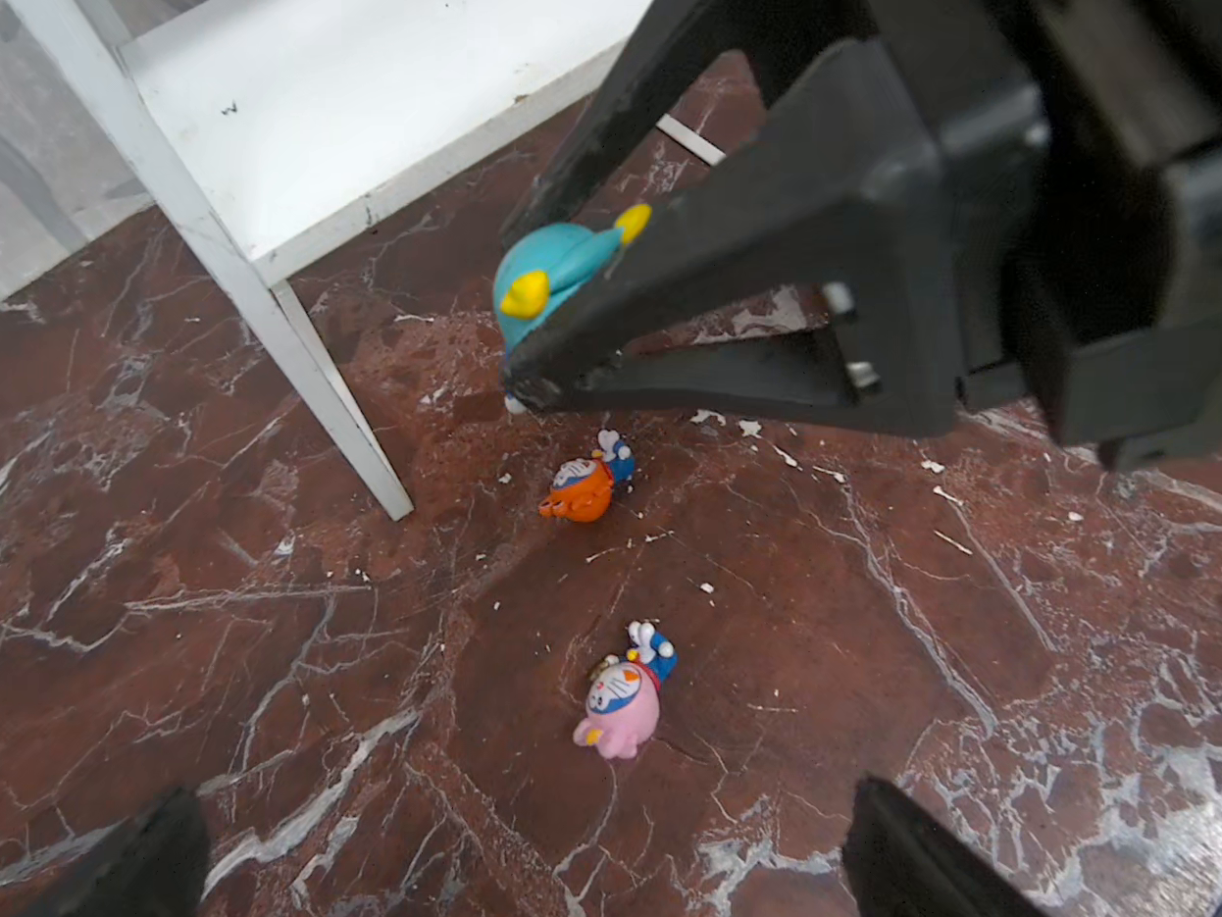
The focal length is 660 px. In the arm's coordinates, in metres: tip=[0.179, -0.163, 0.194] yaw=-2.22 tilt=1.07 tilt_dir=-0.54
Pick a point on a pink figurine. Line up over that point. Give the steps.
Pink figurine: at (620, 709)
Going straight down, the gripper lands at: (616, 883)
Gap right in the picture ≈ 0.008 m
Gap up in the picture ≈ 0.052 m
Picture right, in the arm's axes = (cos(yaw), sin(yaw)) = (cos(-2.22), sin(-2.22)) = (-0.605, -0.797)
Picture up, in the arm's axes = (-sin(yaw), cos(yaw)) = (0.797, -0.605)
Move = gap right × picture right + gap up × picture up = 0.008 × (-0.605, -0.797) + 0.052 × (0.797, -0.605) = (0.037, -0.038) m
New position = tip + move = (0.179, -0.163) + (0.037, -0.038) = (0.216, -0.201) m
Length of the move = √(0.037² + (-0.038)²) = 0.053 m
Lined up before the move (within 0.02 m)? 0.053 ≥ 0.02, so no
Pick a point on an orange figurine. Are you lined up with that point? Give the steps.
Orange figurine: at (581, 483)
Going straight down, the gripper lands at: (616, 883)
Gap right in the picture ≈ -0.002 m
Gap up in the picture ≈ 0.147 m
Picture right, in the arm's axes = (cos(yaw), sin(yaw)) = (cos(-2.22), sin(-2.22)) = (-0.605, -0.797)
Picture up, in the arm's axes = (-sin(yaw), cos(yaw)) = (0.797, -0.605)
Move = gap right × picture right + gap up × picture up = -0.002 × (-0.605, -0.797) + 0.147 × (0.797, -0.605) = (0.118, -0.087) m
New position = tip + move = (0.179, -0.163) + (0.118, -0.087) = (0.297, -0.250) m
Length of the move = √(0.118² + (-0.087)²) = 0.147 m
Lined up (within 0.02 m)? 0.147 ≥ 0.02, so no
